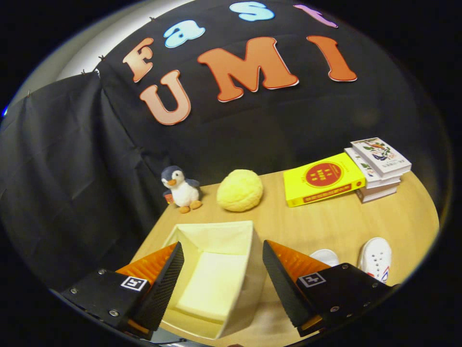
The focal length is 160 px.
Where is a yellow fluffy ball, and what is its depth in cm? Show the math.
Location: (240, 189)
Edges: (217, 190), (262, 190)
Size in the image = 262 - 217 = 45 px
True size ≈ 14.7 cm
Distance = focal length × true size / size in the image = 160 × 14.7 / 45 = 52.3 cm
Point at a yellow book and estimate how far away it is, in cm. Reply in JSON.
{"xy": [329, 177], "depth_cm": 41.2}
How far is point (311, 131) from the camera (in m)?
0.587
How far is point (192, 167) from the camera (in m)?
0.948
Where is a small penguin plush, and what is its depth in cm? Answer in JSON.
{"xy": [182, 186], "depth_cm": 63.5}
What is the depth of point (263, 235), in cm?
41.3
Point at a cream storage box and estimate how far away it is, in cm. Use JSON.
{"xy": [221, 281], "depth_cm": 31.9}
